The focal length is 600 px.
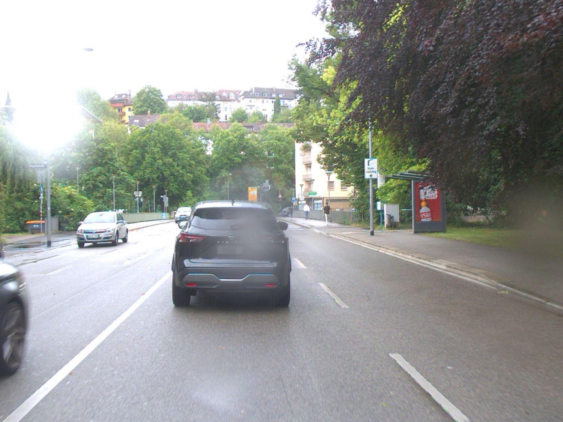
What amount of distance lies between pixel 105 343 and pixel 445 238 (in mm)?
18020

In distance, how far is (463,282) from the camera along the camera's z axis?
41.0 feet

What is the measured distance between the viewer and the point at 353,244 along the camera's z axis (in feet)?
80.8

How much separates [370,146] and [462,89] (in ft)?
75.7

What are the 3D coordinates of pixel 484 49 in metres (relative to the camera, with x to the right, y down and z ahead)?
(3.56, -2.69, 10.68)

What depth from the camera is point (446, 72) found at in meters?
15.0

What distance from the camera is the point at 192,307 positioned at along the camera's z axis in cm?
867

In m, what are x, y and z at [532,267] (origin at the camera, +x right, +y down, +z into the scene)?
(5.37, 1.14, 13.13)

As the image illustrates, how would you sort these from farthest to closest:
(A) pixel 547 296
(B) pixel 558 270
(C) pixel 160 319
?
(B) pixel 558 270 > (A) pixel 547 296 > (C) pixel 160 319

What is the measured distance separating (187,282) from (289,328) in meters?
1.66

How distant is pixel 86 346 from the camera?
21.9 feet

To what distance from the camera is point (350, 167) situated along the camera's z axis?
4364 cm

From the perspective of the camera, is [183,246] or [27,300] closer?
[27,300]

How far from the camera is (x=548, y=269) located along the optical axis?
1256cm

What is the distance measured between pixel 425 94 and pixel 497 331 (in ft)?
34.3

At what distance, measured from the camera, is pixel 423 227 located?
92.5 feet

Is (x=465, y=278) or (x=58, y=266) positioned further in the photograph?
(x=58, y=266)

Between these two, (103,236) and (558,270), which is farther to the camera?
(103,236)

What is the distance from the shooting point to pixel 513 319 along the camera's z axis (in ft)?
27.9

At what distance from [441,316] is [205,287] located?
3.38m

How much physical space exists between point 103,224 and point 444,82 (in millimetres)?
16353

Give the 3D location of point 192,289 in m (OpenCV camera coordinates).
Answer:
(-1.25, 1.05, 8.42)

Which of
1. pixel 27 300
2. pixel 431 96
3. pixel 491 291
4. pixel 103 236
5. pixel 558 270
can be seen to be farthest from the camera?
pixel 103 236
